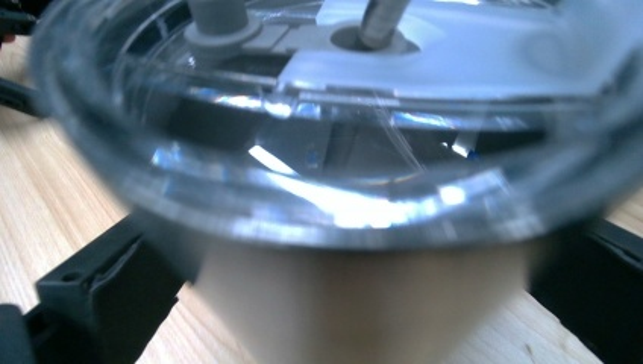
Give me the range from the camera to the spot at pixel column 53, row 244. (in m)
0.215 m
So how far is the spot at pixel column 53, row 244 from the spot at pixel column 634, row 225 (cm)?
37.2 cm
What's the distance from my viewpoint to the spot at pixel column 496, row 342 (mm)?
167 mm
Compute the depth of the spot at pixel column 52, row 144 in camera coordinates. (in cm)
27.6 cm
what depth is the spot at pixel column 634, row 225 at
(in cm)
20.4 cm
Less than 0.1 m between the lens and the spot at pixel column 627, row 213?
no
